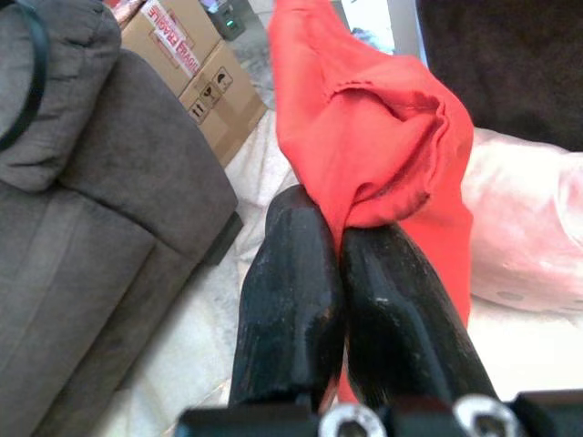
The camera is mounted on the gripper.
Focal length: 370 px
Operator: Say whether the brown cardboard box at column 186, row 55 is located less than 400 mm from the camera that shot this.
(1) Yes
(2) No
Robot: 2
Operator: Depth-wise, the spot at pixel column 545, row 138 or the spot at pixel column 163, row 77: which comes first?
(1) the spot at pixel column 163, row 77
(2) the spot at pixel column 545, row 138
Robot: 2
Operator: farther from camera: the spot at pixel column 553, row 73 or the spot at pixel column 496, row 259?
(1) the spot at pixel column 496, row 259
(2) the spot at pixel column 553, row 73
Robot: 1
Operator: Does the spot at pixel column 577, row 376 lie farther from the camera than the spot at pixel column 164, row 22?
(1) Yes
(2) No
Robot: 2
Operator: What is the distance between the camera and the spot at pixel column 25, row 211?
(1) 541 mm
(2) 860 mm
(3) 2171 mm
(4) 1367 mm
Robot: 1
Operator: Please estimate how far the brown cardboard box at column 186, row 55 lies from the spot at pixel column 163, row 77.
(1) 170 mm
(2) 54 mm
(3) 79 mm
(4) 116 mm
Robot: 3
